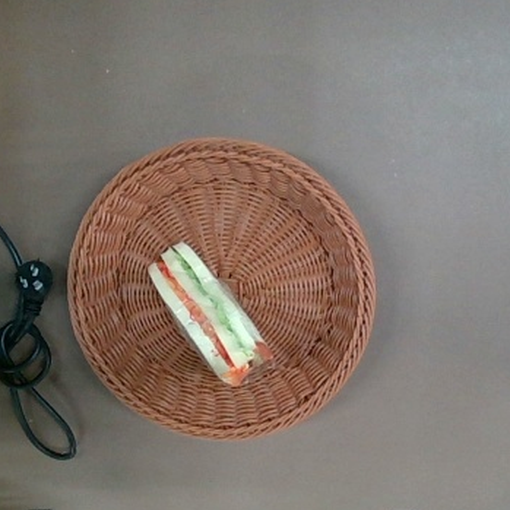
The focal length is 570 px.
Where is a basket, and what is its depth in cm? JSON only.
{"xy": [294, 219], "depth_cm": 55.4}
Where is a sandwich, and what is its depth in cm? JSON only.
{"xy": [212, 314], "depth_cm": 50.2}
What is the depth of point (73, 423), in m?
0.640
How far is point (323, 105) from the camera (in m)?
0.538
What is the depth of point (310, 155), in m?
0.551
